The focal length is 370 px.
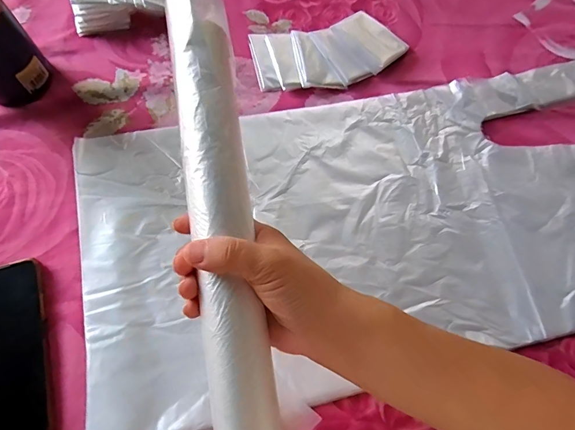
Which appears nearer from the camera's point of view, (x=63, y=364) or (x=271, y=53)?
(x=63, y=364)

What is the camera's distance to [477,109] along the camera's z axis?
0.45 metres

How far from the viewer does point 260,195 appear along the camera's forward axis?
0.40 metres

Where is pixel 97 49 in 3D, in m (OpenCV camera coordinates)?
(-0.237, -0.208, 0.465)

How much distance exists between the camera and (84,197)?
1.252ft

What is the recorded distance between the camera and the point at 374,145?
43.2cm

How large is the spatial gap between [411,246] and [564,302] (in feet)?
0.52

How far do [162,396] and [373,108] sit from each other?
1.235 ft

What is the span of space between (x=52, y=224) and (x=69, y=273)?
58 mm

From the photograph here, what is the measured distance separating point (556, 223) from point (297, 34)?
1.211 ft

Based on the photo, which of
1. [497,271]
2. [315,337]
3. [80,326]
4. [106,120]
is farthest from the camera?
[106,120]

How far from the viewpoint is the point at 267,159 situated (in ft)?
1.36

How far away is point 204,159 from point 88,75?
12.54 inches

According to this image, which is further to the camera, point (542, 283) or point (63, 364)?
point (542, 283)

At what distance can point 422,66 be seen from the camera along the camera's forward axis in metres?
0.48

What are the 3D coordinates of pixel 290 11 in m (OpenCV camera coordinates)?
(0.005, -0.276, 0.502)

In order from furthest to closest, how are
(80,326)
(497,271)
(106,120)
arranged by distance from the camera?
(106,120) > (497,271) > (80,326)

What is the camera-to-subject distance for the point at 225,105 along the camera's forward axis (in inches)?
9.52

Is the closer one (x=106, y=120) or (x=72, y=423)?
(x=72, y=423)

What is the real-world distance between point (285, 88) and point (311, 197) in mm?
147

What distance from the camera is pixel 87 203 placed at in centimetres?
37.9

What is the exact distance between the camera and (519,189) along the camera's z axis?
41.6 centimetres

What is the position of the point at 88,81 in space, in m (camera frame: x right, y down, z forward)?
(-0.236, -0.159, 0.441)
